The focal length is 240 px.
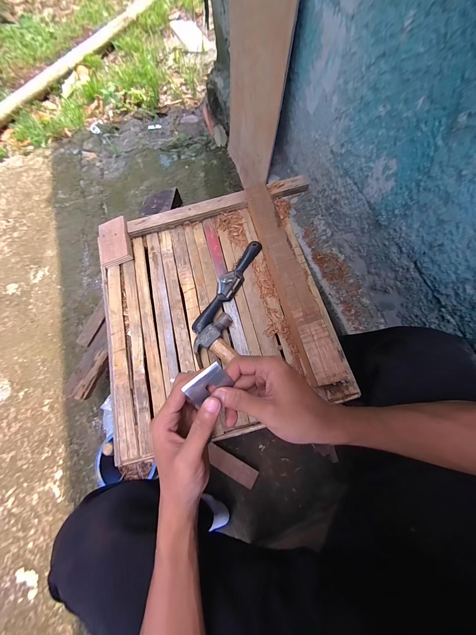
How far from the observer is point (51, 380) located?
0.808 meters

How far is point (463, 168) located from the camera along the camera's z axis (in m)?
0.337

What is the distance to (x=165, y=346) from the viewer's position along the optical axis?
406 millimetres

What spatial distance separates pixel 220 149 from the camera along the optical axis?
3.729ft

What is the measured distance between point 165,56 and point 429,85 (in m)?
1.710

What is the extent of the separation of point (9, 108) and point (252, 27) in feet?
4.791

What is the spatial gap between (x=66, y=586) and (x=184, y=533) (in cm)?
15.2

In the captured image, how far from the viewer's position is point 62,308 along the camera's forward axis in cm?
90.3

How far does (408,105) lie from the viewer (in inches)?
14.96

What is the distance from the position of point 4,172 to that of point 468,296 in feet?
5.833

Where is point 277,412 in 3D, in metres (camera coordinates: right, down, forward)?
(0.036, 0.087, 0.220)

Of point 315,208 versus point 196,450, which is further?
point 315,208

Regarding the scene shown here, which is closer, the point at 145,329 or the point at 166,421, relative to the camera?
the point at 166,421

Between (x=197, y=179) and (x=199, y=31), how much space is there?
4.046ft

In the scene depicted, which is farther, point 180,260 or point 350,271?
point 350,271

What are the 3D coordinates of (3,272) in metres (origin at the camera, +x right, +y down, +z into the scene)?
(-0.944, -0.181, 0.968)

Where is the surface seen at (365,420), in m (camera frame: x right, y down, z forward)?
(0.120, 0.098, 0.227)

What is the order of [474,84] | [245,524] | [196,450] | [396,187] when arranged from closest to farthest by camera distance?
[196,450]
[474,84]
[396,187]
[245,524]

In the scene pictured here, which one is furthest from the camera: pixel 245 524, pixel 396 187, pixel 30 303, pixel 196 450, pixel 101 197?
pixel 101 197

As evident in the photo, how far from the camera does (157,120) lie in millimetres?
1194

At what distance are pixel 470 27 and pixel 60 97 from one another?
6.066 feet

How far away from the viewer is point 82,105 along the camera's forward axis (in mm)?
1271

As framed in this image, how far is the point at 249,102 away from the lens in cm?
79.4
